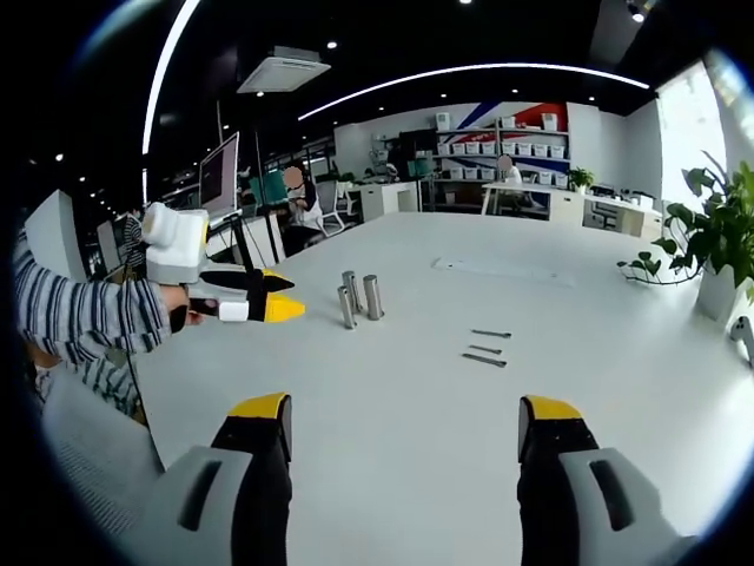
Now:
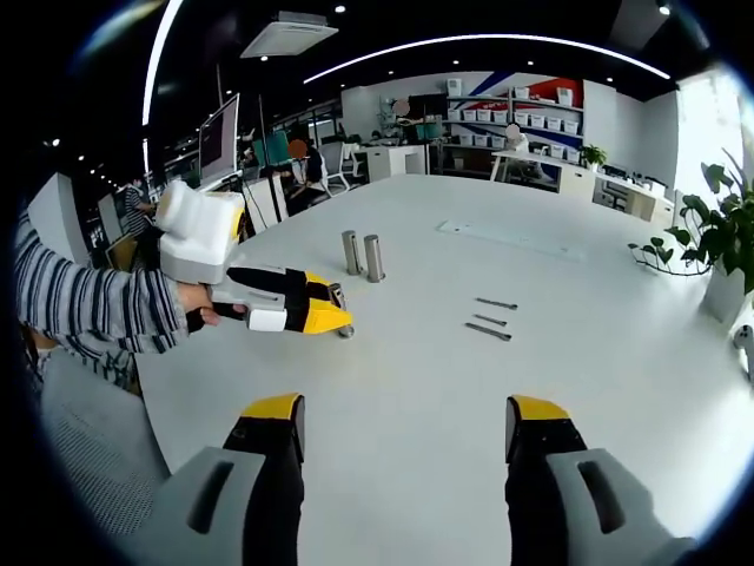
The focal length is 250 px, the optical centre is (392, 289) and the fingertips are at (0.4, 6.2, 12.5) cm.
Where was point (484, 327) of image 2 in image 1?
[480, 356]
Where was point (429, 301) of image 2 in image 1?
[426, 335]
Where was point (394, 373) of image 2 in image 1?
[395, 403]
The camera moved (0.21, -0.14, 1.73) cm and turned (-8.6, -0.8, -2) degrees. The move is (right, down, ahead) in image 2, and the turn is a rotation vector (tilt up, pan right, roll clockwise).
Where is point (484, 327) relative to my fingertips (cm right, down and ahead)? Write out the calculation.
In image 1: (480, 356)
Lens distortion: small
Without the rotation = (480, 356) rotated by (8.6, 0.8, 2) degrees = (480, 320)
Shift in y = 320 - 327 = -7 px, too small to triangulate
Depth ≈ 25.9 cm
Right of the camera ≈ 10.1 cm
Down from the camera ≈ 4.2 cm
From the fingertips = (right, down, depth) - fingertips = (10.1, 4.2, 25.9) - (0.4, 6.2, 12.5) = (9.7, -2.0, 13.4) cm
Between the fingers? no
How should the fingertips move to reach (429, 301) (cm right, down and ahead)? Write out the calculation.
In image 1: (426, 335)
Lens distortion: small
Without the rotation = (426, 335) rotated by (8.6, 0.8, 2) degrees = (428, 298)
Shift in y = 298 - 301 = -3 px, too small to triangulate
Depth ≈ 30.6 cm
Right of the camera = (x - centre x) * depth / focal length = (429 - 392) * 30.6 / 250 = 4.5 cm
Down from the camera = (y - centre y) * depth / focal length = (301 - 289) * 30.6 / 250 = 1.5 cm
From the fingertips = (right, down, depth) - fingertips = (4.5, 1.5, 30.6) - (0.4, 6.2, 12.5) = (4.1, -4.7, 18.1) cm
Between the fingers? no
